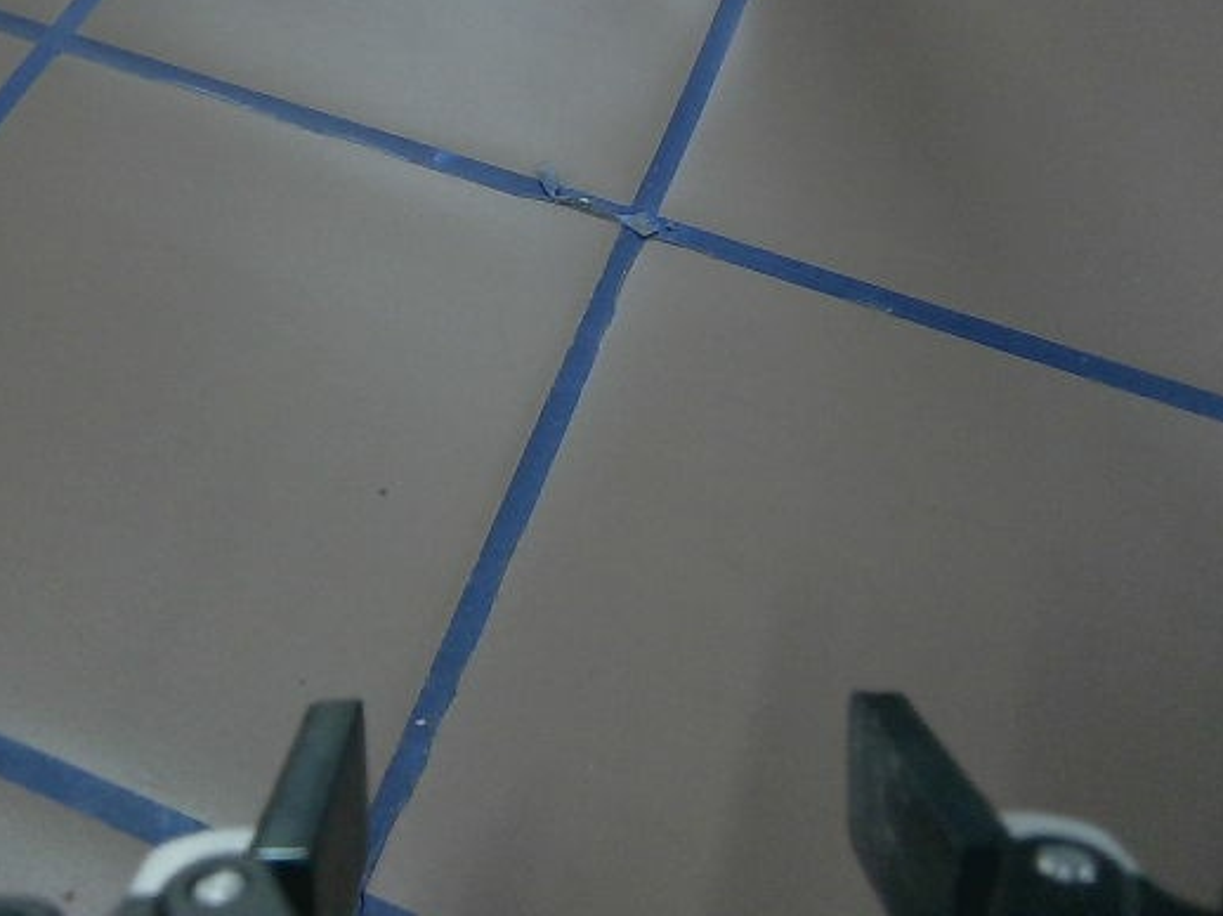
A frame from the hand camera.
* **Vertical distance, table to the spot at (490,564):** 0.0 centimetres
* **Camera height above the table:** 32.6 centimetres
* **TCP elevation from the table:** 15.8 centimetres
